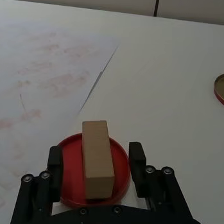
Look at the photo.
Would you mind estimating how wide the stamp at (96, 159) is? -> Just about 2 centimetres.
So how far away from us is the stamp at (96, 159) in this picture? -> That's 16 centimetres.
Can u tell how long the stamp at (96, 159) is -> Looks like 5 centimetres.
